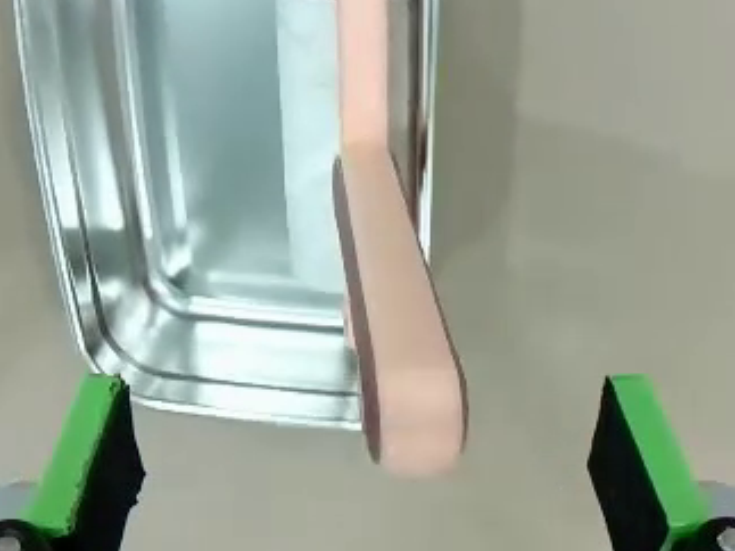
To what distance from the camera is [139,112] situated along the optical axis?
0.30 m

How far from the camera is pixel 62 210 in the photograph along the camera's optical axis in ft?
0.87

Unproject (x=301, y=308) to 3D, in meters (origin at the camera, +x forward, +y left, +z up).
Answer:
(0.331, 0.027, -0.014)

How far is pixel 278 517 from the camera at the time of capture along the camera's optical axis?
40.5 centimetres

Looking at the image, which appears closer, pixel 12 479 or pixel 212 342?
pixel 212 342

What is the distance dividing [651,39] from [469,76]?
0.213 ft

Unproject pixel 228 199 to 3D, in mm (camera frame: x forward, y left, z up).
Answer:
(315, 54, 29)

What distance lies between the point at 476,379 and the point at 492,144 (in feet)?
0.35

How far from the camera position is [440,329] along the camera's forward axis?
15.1 cm

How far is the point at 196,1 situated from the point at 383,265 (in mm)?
157

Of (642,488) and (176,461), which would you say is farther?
(176,461)

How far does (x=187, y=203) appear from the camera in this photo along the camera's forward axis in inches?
12.54

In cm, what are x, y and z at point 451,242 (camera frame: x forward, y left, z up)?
(31.1, -3.2, 1.2)

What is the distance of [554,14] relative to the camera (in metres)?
0.26

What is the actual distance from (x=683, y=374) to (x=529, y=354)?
68mm

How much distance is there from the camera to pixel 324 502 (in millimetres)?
394

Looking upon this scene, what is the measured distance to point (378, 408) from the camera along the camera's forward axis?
0.14m

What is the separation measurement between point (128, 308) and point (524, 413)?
0.17 meters

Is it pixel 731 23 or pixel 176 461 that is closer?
pixel 731 23

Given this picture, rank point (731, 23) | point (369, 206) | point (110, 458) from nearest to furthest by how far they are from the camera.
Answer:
point (110, 458)
point (369, 206)
point (731, 23)

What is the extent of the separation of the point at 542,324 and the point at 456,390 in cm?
19.1

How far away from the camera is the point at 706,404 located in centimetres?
33.6

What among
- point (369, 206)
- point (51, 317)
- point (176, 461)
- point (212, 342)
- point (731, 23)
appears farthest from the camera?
point (176, 461)
